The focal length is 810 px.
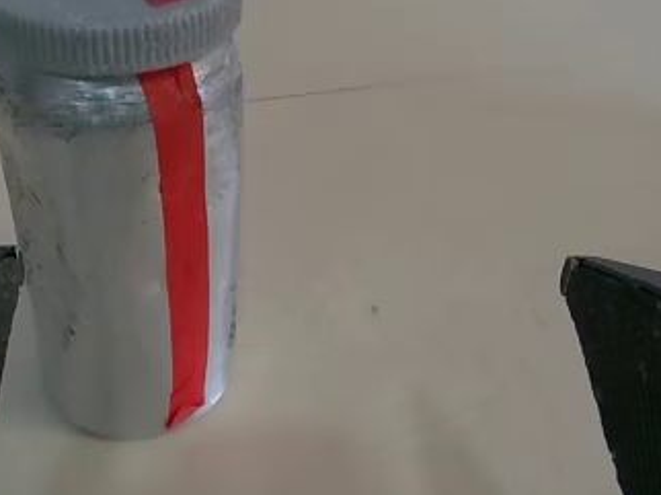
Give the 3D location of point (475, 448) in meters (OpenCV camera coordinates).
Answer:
(0.032, 0.045, 0.186)

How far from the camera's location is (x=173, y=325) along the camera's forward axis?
0.521 feet

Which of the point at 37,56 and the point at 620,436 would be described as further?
the point at 37,56

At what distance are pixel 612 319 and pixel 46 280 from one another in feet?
0.33

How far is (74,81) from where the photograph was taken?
0.400ft

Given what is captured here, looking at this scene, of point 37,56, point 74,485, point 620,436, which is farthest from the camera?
point 74,485

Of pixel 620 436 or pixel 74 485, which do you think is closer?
pixel 620 436

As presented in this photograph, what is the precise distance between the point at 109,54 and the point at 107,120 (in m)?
0.01

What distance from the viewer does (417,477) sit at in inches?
7.03

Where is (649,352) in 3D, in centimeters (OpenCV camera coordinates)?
(3.3, 1.1, 8.8)

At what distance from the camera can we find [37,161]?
0.13 metres

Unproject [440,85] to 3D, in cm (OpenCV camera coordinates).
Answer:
(4.0, -6.0, 30.4)

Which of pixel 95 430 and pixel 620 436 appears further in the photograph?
pixel 95 430

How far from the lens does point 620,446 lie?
9.2cm

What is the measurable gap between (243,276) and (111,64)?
0.10m

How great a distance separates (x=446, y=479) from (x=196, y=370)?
59 millimetres

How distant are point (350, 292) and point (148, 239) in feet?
0.29

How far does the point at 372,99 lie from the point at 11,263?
0.21 m

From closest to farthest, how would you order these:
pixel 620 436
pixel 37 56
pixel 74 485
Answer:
pixel 620 436, pixel 37 56, pixel 74 485

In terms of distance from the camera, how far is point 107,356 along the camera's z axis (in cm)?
16.0

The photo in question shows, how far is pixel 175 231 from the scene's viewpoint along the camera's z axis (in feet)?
0.47

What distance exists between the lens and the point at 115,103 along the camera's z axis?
0.12 metres

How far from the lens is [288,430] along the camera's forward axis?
0.18 metres
